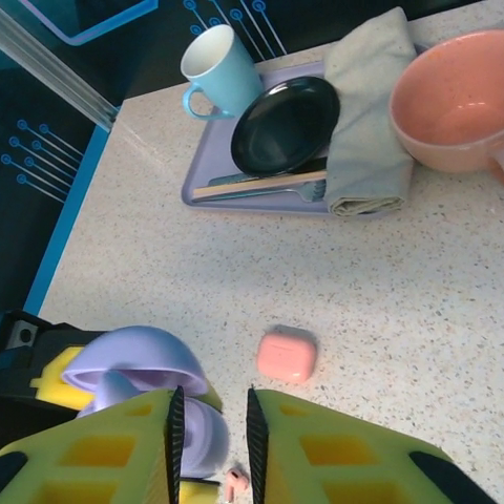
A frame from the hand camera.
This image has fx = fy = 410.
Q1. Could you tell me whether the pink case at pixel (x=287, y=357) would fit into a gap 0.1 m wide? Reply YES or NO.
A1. YES

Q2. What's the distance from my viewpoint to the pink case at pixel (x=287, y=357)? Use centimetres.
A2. 40.1 cm

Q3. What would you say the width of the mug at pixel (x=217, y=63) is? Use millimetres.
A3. 95 mm

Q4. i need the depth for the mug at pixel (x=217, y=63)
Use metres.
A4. 0.558 m

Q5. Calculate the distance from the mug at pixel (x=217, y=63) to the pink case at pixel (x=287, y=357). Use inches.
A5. 15.7 in

